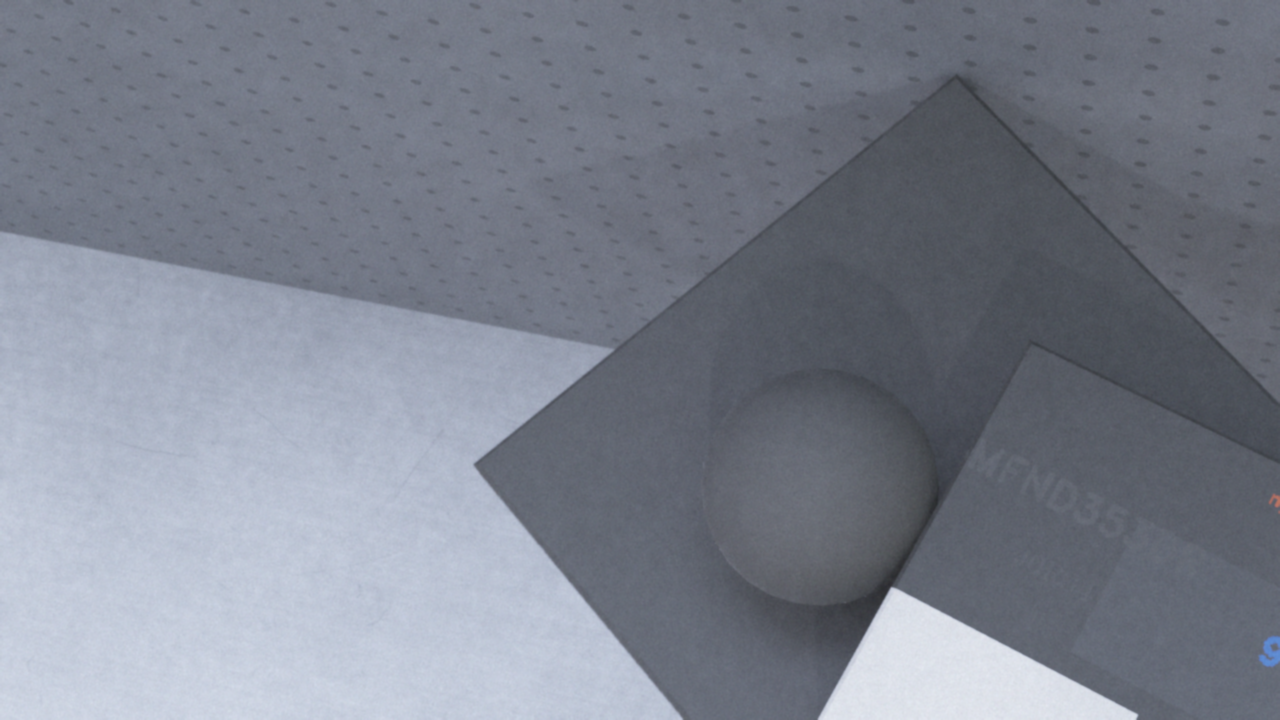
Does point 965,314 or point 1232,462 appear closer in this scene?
point 1232,462

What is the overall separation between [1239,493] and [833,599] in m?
0.068

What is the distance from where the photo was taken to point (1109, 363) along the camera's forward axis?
46.7cm

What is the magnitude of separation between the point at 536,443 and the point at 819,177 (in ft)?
0.366

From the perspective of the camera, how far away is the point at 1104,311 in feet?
1.542

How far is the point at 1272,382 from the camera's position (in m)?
0.607

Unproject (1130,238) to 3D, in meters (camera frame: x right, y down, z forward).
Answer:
(0.101, -0.025, 0.546)

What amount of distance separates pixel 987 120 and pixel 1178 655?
0.372 ft

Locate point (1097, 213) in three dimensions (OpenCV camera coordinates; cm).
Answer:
(9.3, -3.0, 53.8)

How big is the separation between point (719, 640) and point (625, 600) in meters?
0.018

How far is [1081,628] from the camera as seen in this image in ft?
1.392

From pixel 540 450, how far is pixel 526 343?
236mm

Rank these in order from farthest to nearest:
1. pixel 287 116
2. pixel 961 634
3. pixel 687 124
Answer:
1. pixel 287 116
2. pixel 687 124
3. pixel 961 634

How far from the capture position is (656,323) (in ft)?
1.576

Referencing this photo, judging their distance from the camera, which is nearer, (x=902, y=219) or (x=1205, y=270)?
(x=902, y=219)

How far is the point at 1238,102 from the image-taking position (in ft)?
1.554

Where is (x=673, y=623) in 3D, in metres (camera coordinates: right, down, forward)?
(0.006, 0.046, 0.462)

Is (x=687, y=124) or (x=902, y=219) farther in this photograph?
(x=687, y=124)

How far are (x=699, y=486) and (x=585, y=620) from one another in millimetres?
220

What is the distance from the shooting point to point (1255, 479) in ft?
1.405

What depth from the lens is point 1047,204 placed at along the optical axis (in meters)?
0.478

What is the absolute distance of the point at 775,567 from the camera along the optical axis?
1.419 feet

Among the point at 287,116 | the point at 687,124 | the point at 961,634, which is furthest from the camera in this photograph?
the point at 287,116
